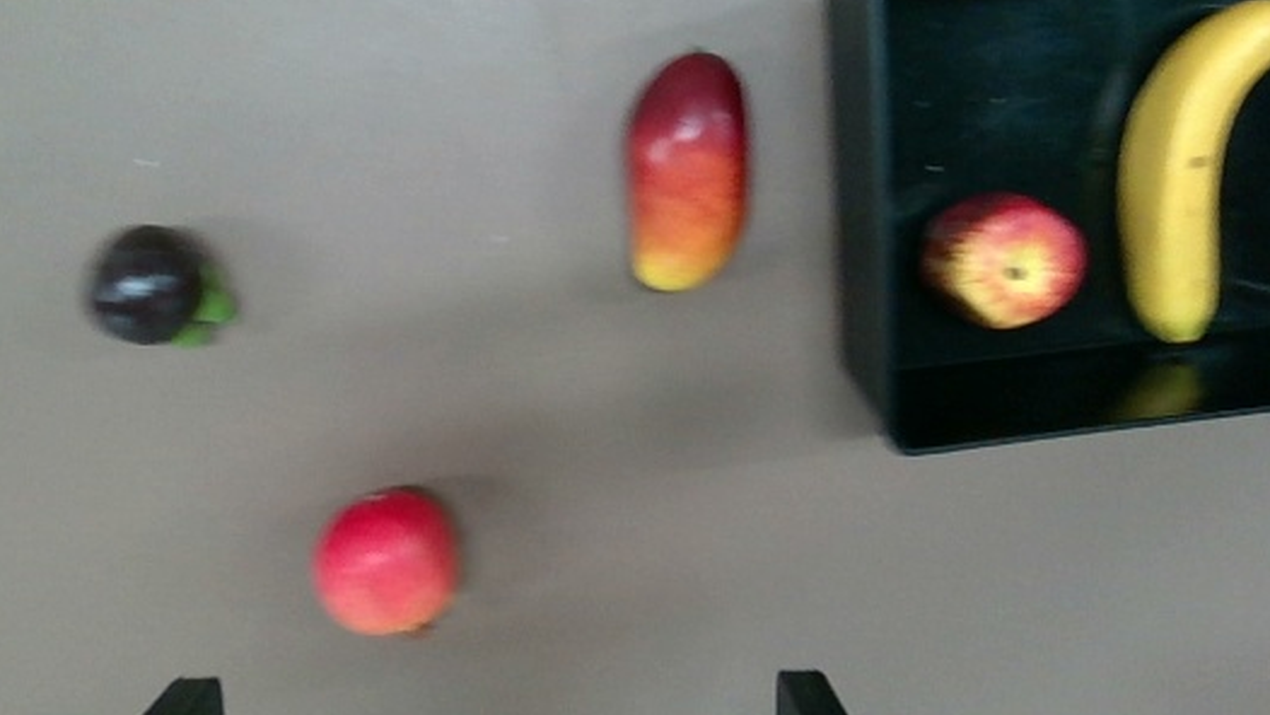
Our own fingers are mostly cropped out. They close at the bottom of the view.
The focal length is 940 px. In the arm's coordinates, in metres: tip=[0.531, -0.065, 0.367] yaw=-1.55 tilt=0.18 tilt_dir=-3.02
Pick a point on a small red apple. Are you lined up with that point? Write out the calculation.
Small red apple: pixel (1005, 257)
Spot straight below the gripper: (532, 273)
Gap right in the image: about 0.236 m
Gap up in the image: about 0.015 m
Image right, in the arm's axes = (cos(yaw), sin(yaw)) = (cos(-1.55), sin(-1.55)) = (0.021, -1.000)
Image up, in the arm's axes = (-sin(yaw), cos(yaw)) = (1.000, 0.021)
Move = gap right * image right + gap up * image up = 0.236 * (0.021, -1.000) + 0.015 * (1.000, 0.021) = (0.020, -0.236) m
Target = tip + move = (0.531, -0.065) + (0.020, -0.236) = (0.551, -0.301) m
Distance to move = sqrt(0.020^2 + (-0.236)^2) = 0.237 m
Lined up (within 0.02 m)? 0.237 >= 0.02, so no
